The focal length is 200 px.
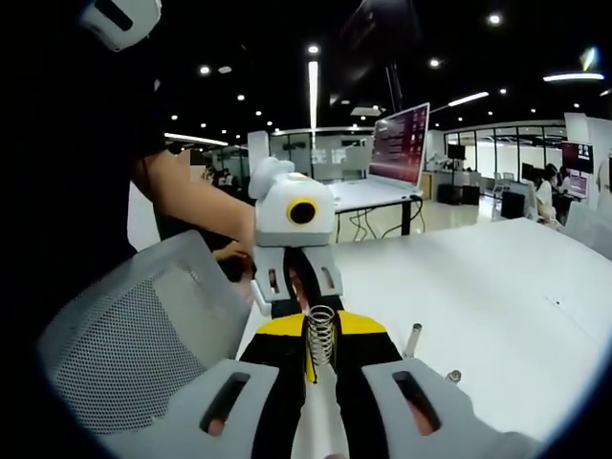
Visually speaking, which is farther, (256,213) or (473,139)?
(473,139)

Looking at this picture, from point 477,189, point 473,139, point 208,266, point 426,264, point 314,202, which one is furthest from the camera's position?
point 473,139

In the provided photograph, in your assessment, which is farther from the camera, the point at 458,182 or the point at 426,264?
the point at 458,182

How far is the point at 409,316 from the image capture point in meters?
0.28

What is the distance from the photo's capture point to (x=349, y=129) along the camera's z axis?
15.647ft

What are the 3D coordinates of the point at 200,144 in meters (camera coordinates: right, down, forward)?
(-3.234, -2.286, 4.816)

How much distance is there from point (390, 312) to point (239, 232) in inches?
10.47

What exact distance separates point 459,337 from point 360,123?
18.076ft

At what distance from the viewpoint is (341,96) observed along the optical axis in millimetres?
3805

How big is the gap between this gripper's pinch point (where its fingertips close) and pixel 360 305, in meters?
0.23

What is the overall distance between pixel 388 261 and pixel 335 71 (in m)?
3.55

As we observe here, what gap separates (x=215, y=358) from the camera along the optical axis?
0.21 metres

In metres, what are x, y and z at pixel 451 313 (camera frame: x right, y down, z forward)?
(0.230, 0.147, 0.257)

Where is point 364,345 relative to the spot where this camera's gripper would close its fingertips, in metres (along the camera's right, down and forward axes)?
(0.017, -0.011, -0.054)

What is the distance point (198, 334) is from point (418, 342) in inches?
11.78

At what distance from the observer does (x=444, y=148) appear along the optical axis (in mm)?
4728

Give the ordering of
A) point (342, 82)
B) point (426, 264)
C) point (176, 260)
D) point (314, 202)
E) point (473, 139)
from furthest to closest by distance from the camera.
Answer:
point (473, 139) > point (342, 82) > point (426, 264) > point (176, 260) > point (314, 202)

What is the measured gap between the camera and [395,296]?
0.33 metres

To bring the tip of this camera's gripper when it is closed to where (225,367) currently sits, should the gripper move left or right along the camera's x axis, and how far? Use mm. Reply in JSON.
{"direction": "left", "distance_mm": 35}

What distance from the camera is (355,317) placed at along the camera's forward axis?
96 millimetres

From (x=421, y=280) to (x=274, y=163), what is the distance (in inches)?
14.29

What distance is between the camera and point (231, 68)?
2296mm

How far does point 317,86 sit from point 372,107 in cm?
187.1

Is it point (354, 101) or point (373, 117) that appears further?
point (373, 117)

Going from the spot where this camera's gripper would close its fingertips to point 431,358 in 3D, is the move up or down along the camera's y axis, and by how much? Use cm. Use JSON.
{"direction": "down", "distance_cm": 11.1}

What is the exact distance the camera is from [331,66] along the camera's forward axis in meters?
2.57

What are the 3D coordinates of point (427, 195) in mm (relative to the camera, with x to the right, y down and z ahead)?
(2752, -711, 4316)
